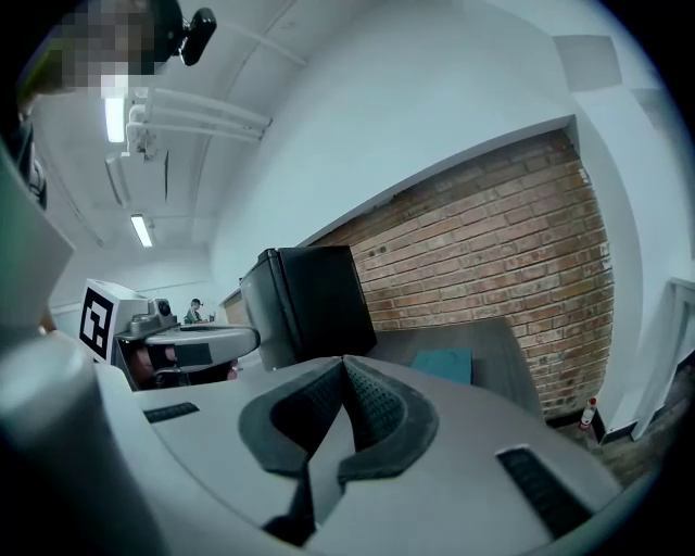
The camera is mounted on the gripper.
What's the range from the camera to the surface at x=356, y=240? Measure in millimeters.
About 953 millimeters from the camera.
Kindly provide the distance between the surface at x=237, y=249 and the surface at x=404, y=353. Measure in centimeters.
About 226.1 centimeters apart.
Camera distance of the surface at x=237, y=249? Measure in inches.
76.8 inches, roughly.
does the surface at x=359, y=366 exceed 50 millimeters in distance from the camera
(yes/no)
Yes.
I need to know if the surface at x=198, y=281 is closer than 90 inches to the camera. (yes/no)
No.
